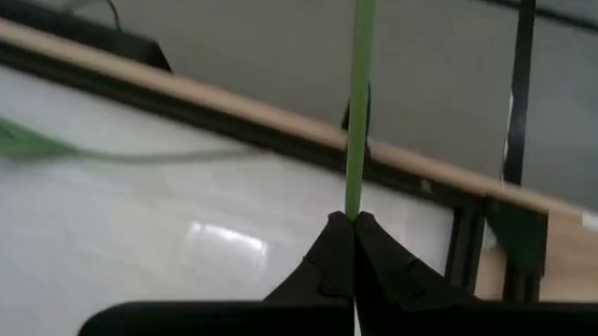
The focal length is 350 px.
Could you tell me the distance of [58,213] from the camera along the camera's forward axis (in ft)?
1.031

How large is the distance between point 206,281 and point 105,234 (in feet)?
0.323

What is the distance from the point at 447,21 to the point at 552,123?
543 mm

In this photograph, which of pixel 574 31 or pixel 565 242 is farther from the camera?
pixel 574 31

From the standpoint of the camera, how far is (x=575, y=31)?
1363 millimetres

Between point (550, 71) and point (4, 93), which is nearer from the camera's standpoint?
point (4, 93)

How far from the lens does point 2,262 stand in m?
0.298

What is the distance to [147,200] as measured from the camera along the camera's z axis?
0.323 m

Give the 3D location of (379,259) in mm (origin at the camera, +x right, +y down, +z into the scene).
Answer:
(17, 20, 74)

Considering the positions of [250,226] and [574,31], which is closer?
[250,226]

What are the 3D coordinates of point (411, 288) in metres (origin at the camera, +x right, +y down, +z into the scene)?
(0.020, 0.021, 0.061)

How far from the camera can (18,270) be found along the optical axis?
29.6 centimetres

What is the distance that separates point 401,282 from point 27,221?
0.355m

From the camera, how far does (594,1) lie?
4.731 ft

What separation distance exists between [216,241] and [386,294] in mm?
268

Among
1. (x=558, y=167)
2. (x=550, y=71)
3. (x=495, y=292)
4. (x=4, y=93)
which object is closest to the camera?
(x=495, y=292)

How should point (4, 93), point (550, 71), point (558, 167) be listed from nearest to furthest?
point (4, 93) < point (558, 167) < point (550, 71)

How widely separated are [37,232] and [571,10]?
75.23 inches

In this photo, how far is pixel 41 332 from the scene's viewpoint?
28.1cm

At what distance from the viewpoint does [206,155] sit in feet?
1.118

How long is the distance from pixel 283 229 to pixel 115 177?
0.163 meters

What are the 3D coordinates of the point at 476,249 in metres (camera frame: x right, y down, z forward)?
(0.163, 0.074, 0.308)

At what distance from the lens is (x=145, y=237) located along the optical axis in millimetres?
311
